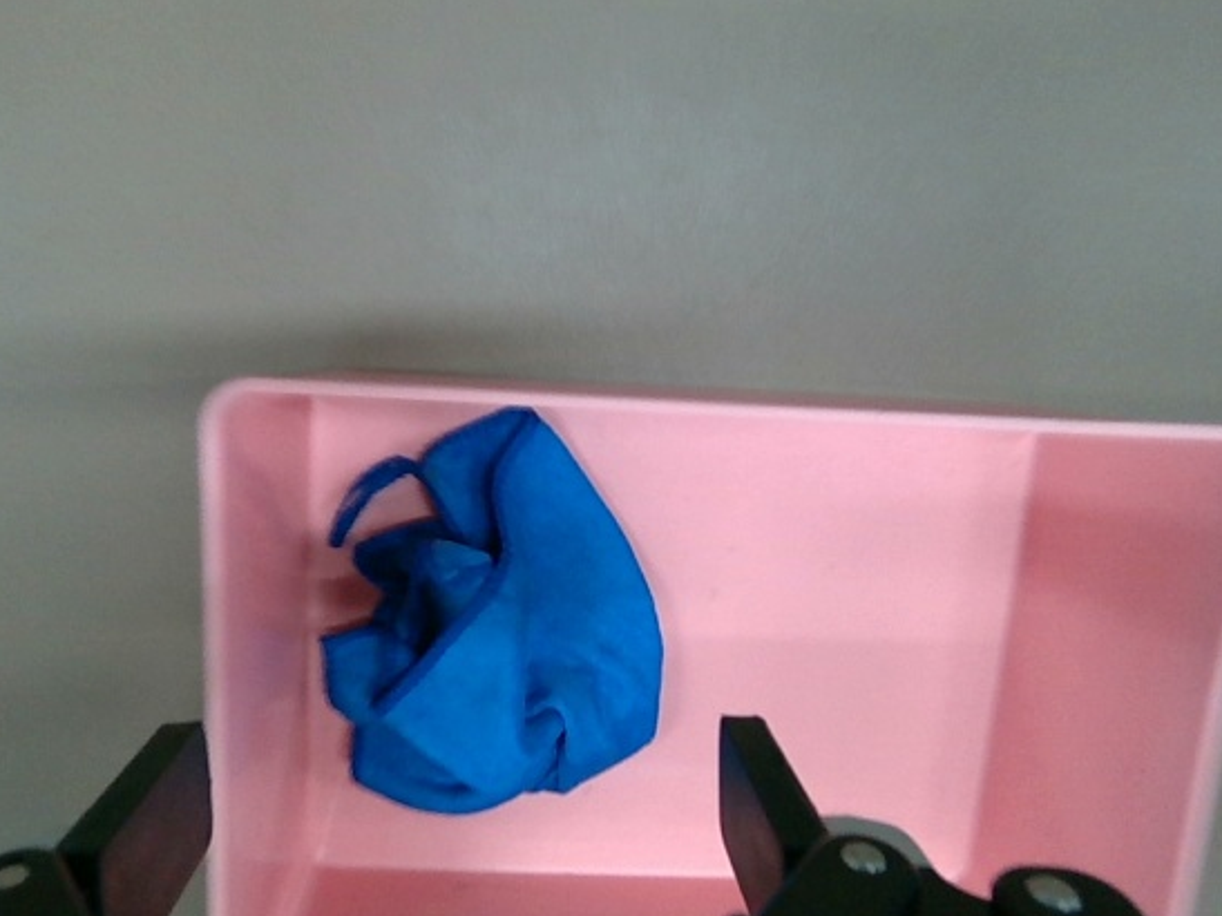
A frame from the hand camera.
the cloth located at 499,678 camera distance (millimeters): 317
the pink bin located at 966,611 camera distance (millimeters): 367
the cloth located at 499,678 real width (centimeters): 13
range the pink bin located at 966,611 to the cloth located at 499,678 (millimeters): 205
